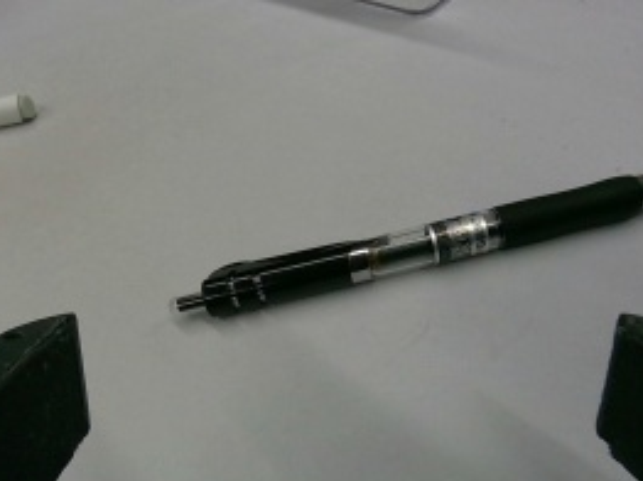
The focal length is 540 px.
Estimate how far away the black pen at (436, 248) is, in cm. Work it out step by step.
Physical span ≈ 1.2 cm
Edge pixels: (431, 223), (440, 264)
Span in pixels = sqrt((440 - 431)^2 + (264 - 223)^2) = 42 px
Distance from the camera = focal length * physical span / span in pixels = 540 * 1.2 / 42 = 15.4 cm
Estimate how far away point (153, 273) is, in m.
0.18
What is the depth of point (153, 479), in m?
0.13
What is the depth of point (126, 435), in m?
0.14
